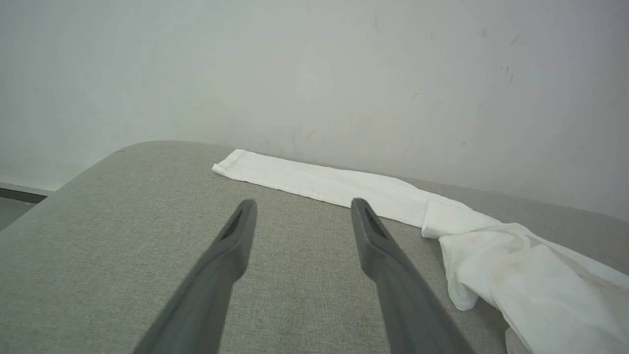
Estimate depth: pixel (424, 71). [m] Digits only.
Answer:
0.473
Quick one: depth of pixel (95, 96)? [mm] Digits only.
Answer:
537
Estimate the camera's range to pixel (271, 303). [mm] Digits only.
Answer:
200
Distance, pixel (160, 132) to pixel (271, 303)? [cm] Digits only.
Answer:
56.2
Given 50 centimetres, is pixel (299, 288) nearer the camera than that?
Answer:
Yes
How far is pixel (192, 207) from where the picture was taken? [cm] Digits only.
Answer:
28.1
